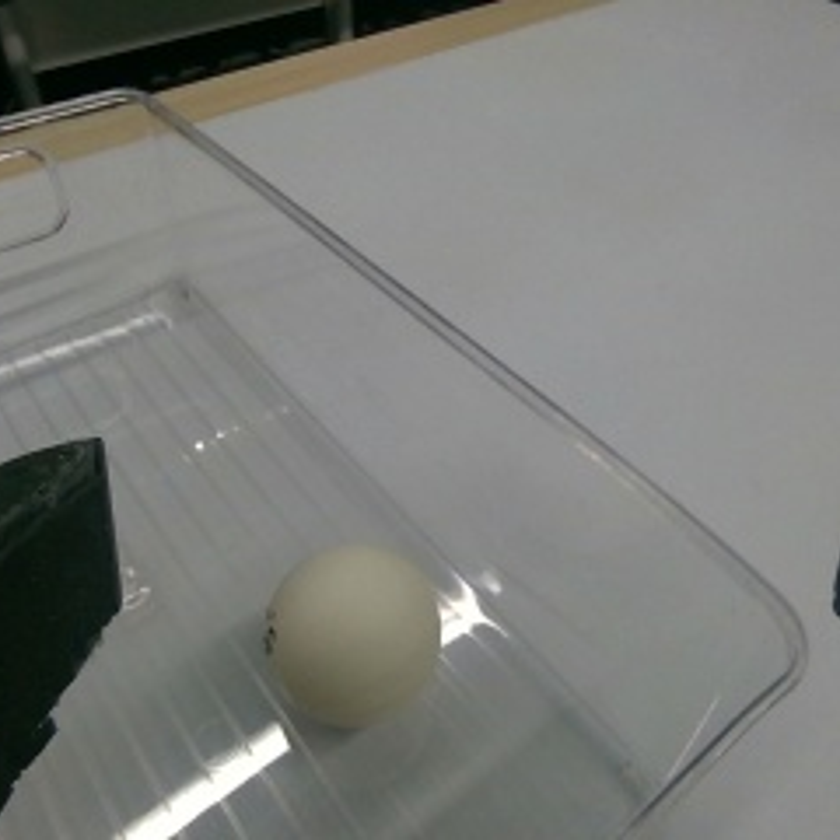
Does the white table tennis ball at (355, 614) measure less than 2 cm from side to side? Answer yes or no.
Answer:
no
Please determine how far apart the white table tennis ball at (355, 614) and the tray at (155, 316) are.
Answer:
17.8 cm
Camera-to-tray at (155, 316) range?
Answer:
29.5 cm
